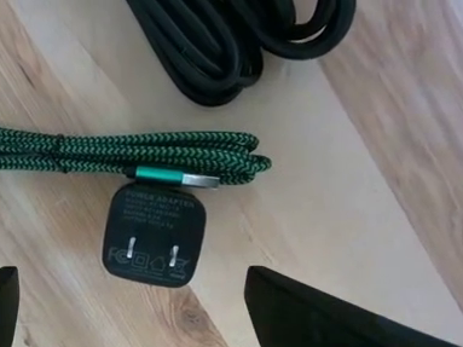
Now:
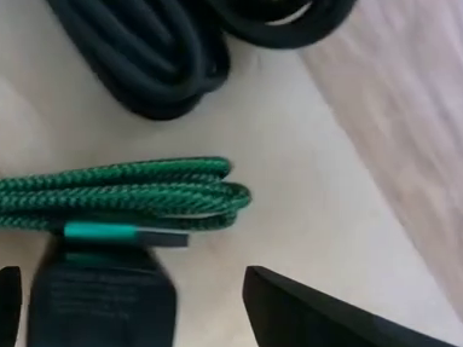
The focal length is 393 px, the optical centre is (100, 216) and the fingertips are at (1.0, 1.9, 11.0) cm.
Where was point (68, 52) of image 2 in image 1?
[148, 54]
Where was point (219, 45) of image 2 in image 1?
[257, 56]
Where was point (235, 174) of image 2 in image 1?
[260, 150]
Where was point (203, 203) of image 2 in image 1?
[232, 161]
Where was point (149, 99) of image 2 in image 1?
[199, 88]
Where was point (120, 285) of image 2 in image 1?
[170, 205]
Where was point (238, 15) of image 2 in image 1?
[266, 33]
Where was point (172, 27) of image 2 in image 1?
[219, 39]
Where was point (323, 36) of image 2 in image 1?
[328, 52]
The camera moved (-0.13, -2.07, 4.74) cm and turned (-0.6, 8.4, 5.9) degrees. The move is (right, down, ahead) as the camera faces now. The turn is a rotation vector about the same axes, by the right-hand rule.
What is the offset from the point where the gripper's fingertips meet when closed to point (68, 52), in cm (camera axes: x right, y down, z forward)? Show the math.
Match in image 1: (148, 54)
Lens distortion: small
Without the rotation = (148, 54) rotated by (0.6, -8.4, -5.9) degrees = (73, 49)
Shift in x = 73 - 68 = 5 px, too small to triangulate
Estimated depth ≈ 10.9 cm
Right of the camera = (x - centre x) × depth / focal length = (68 - 100) × 10.9 / 393 = -0.9 cm
Down from the camera = (y - centre y) × depth / focal length = (52 - 216) × 10.9 / 393 = -4.5 cm
From the fingertips = (right, down, depth) - fingertips = (-0.9, -4.5, 10.9) - (1.0, 1.9, 11.0) = (-1.9, -6.4, -0.1) cm
Is that point where the fingertips would close? no
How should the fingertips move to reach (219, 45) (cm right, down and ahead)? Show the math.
Match in image 1: (257, 56)
Lens distortion: small
Without the rotation = (257, 56) rotated by (0.6, -8.4, -5.9) degrees = (178, 46)
Shift in x = 178 - 219 = -41 px
Pixels from centre = 178 - 100 = 78 px
Depth = (focal length × move right - pixels from centre × move ahead) / shift = (393 × (-0.13) - 78 × 4.74) / (-41) = (-51.09 - 369.72) / (-41) = -420.81 / (-41) = 10.3 cm
Right of the camera = (x - centre x) × depth / focal length = (219 - 100) × 10.3 / 393 = 3.1 cm
Down from the camera = (y - centre y) × depth / focal length = (45 - 216) × 10.3 / 393 = -4.5 cm
From the fingertips = (right, down, depth) - fingertips = (3.1, -4.5, 10.3) - (1.0, 1.9, 11.0) = (2.1, -6.4, -0.7) cm
Is that point where the fingertips would close? no
